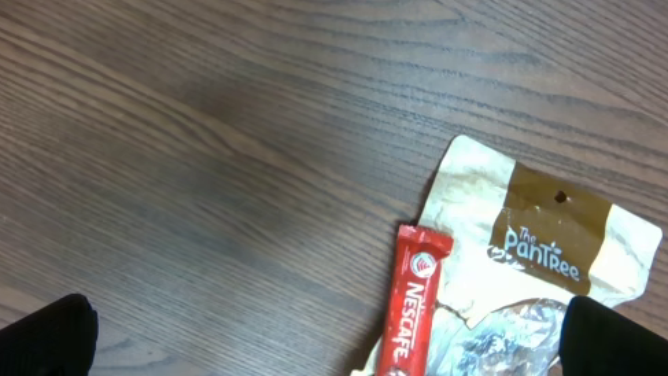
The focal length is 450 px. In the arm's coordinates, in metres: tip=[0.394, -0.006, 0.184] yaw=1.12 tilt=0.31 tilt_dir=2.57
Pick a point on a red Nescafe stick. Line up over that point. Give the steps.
Red Nescafe stick: pixel (424, 246)
Where the gripper would land: (311, 172)
Offset right in the picture ≈ 0.070 m
Offset up in the picture ≈ -0.043 m
Picture right, in the arm's axes = (cos(yaw), sin(yaw)) = (cos(1.12), sin(1.12)) = (0.436, 0.900)
Picture up, in the arm's axes = (-sin(yaw), cos(yaw)) = (-0.900, 0.436)
Move = offset right × picture right + offset up × picture up = 0.070 × (0.436, 0.900) + (-0.043) × (-0.900, 0.436) = (0.069, 0.044) m
Target = tip + move = (0.394, -0.006) + (0.069, 0.044) = (0.463, 0.038) m
Distance to move = √(0.069² + 0.044²) = 0.082 m
Lined up already (within 0.02 m)? 0.082 ≥ 0.02, so no
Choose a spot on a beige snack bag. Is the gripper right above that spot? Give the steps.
Beige snack bag: pixel (552, 244)
Where the gripper would land: (311, 172)
Offset right in the picture ≈ 0.152 m
Offset up in the picture ≈ -0.042 m
Picture right, in the arm's axes = (cos(yaw), sin(yaw)) = (cos(1.12), sin(1.12)) = (0.436, 0.900)
Picture up, in the arm's axes = (-sin(yaw), cos(yaw)) = (-0.900, 0.436)
Move = offset right × picture right + offset up × picture up = 0.152 × (0.436, 0.900) + (-0.042) × (-0.900, 0.436) = (0.104, 0.118) m
Target = tip + move = (0.394, -0.006) + (0.104, 0.118) = (0.498, 0.112) m
Distance to move = √(0.104² + 0.118²) = 0.157 m
Lined up (within 0.02 m)? 0.157 ≥ 0.02, so no
